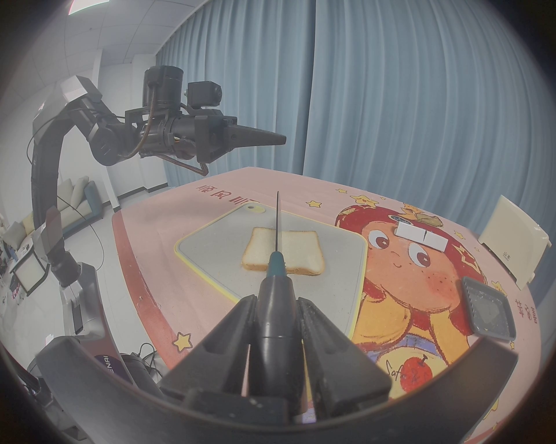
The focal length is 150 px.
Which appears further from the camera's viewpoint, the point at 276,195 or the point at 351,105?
the point at 351,105

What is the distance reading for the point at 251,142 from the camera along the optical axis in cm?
16.4

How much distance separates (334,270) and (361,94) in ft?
3.477

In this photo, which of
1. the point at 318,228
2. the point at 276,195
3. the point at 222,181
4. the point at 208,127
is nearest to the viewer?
the point at 208,127

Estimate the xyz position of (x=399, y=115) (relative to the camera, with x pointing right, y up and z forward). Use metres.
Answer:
(0.679, 0.595, 0.578)

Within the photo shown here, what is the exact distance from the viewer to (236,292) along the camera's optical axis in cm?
14.9

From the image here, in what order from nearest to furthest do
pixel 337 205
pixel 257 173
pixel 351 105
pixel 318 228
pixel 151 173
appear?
1. pixel 318 228
2. pixel 337 205
3. pixel 257 173
4. pixel 351 105
5. pixel 151 173

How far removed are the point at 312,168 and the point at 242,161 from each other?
711 mm

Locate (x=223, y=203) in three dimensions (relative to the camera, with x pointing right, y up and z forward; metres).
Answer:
(-0.126, 0.043, 0.337)

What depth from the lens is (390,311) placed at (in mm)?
126

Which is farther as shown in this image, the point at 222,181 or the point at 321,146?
the point at 321,146

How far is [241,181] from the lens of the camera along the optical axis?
0.489 metres

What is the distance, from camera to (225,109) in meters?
1.184

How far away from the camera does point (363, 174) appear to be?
850mm

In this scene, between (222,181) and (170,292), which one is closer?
(170,292)

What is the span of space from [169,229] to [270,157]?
107.9 cm

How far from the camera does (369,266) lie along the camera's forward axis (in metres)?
0.185

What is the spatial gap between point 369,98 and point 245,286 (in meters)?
1.108

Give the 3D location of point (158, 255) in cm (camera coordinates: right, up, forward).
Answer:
(-17.7, -5.0, 18.5)

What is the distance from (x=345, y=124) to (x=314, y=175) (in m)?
0.394

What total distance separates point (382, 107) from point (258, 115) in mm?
888

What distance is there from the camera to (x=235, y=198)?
1.195ft

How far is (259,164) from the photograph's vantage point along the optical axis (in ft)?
4.140
